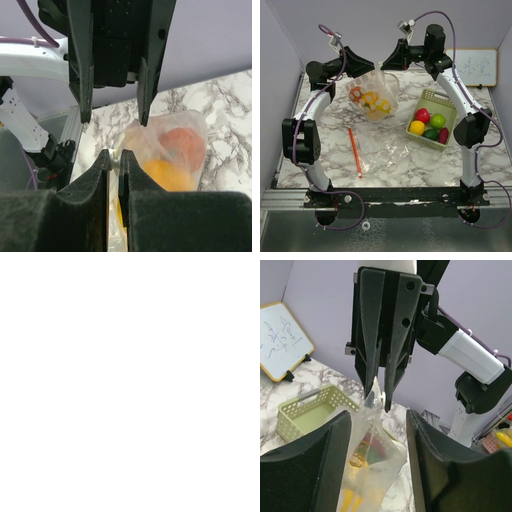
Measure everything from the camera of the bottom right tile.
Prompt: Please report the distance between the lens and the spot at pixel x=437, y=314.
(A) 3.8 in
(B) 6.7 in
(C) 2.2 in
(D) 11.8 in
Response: (D)

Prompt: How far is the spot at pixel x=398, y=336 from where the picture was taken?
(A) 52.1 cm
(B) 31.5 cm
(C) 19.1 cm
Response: (C)

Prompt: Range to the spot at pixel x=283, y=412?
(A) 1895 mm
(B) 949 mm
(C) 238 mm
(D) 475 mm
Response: (D)

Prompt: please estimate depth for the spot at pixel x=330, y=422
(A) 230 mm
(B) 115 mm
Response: (B)

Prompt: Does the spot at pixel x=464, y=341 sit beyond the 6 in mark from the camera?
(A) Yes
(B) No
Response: (A)

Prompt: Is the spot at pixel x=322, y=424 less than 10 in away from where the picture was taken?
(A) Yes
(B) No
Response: (B)

